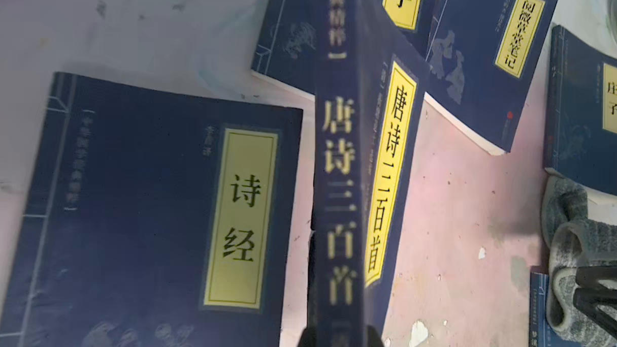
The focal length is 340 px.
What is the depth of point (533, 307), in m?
0.346
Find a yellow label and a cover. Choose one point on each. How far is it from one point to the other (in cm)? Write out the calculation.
Yellow label: at (245, 184), depth: about 18.8 cm
Cover: at (140, 327), depth: about 17.2 cm
Gap across the image: about 8.1 cm
Depth gap = 18.8 - 17.2 = 1.6 cm
Straight-line distance = sqrt(gap across the image^2 + depth gap^2) = sqrt(8.1^2 + 1.6^2) = 8.3 cm
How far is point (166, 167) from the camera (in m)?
0.181
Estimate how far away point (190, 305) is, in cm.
17.9
